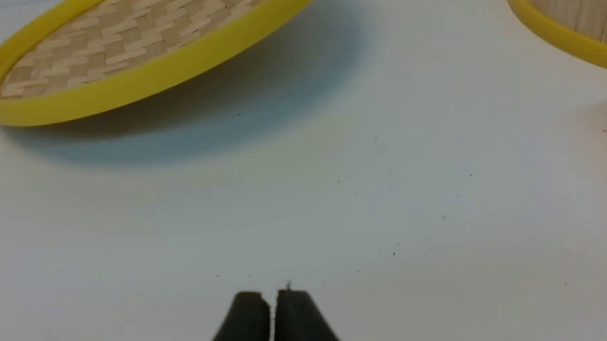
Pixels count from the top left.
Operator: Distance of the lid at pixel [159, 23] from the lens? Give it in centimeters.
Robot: 45
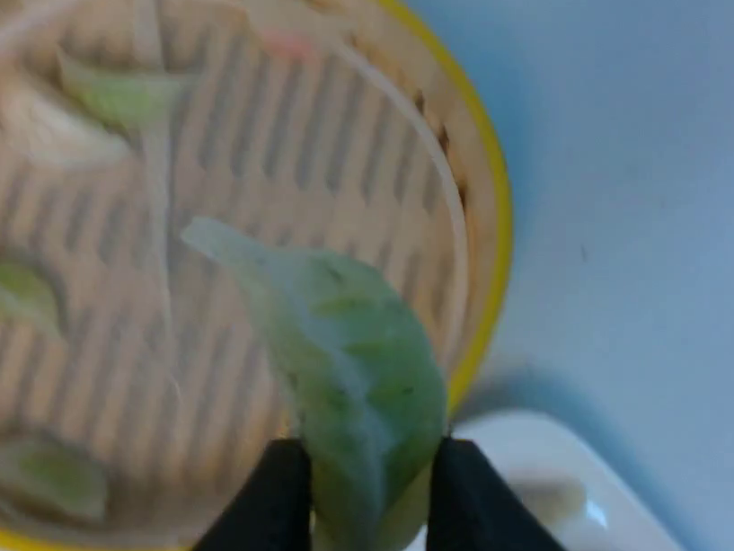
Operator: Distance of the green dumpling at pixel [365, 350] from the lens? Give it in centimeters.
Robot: 11
